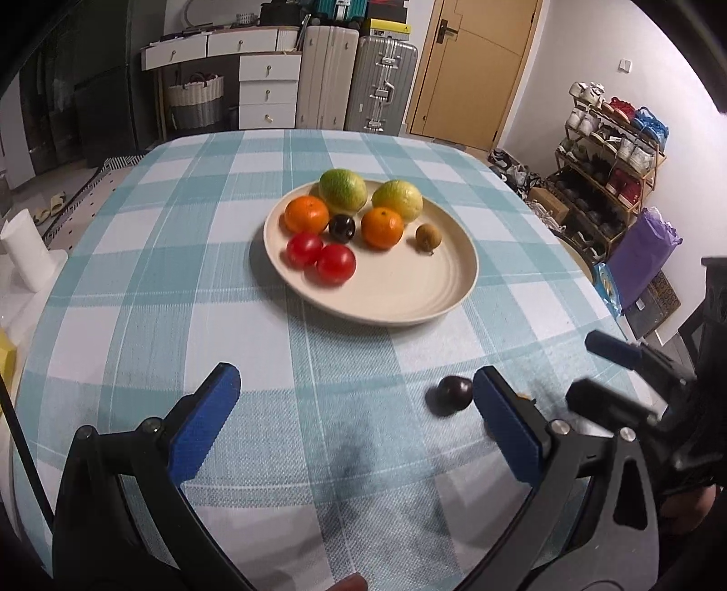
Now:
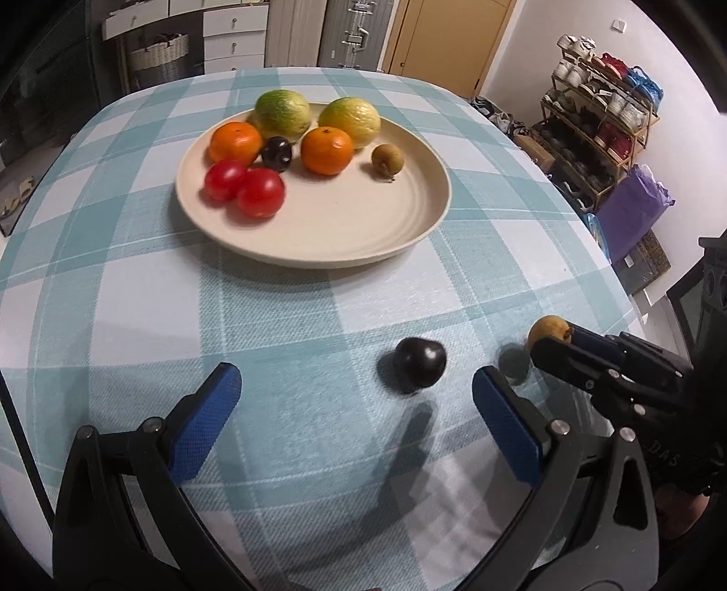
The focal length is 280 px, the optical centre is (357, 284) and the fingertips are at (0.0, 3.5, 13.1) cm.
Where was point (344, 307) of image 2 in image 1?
[401, 354]
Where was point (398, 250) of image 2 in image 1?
[440, 314]
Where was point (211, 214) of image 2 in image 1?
[294, 275]
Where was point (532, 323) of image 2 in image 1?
[538, 366]
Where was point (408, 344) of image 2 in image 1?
[447, 380]
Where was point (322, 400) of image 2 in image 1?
[386, 420]
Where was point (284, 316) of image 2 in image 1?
[358, 360]
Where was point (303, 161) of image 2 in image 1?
[364, 236]
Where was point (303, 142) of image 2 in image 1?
[364, 220]
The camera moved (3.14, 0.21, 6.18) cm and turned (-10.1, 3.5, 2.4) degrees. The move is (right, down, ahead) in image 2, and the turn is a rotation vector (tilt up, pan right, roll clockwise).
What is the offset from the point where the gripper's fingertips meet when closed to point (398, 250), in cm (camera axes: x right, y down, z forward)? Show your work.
Match in image 1: (440, 314)
Lens distortion: too large to triangulate
Depth by eye ≈ 16.1 cm
Right of the camera = (x - centre x) × depth / focal length = (398 - 357) × 16.1 / 280 = 2.4 cm
Down from the camera = (y - centre y) × depth / focal length = (250 - 284) × 16.1 / 280 = -2.0 cm
From the fingertips = (right, down, depth) - fingertips = (2.4, -2.0, 16.1) - (0.0, 3.5, 13.1) = (2.4, -5.5, 3.0) cm
Would the fingertips close on that exact spot? no
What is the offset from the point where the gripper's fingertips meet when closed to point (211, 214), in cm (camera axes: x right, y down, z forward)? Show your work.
Match in image 1: (294, 275)
Lens distortion: too large to triangulate
Depth by eye ≈ 17.5 cm
Right of the camera ≈ -10.4 cm
Down from the camera ≈ -5.0 cm
From the fingertips = (right, down, depth) - fingertips = (-10.4, -5.0, 17.5) - (0.0, 3.5, 13.1) = (-10.4, -8.5, 4.4) cm
Would the fingertips close on that exact spot? no
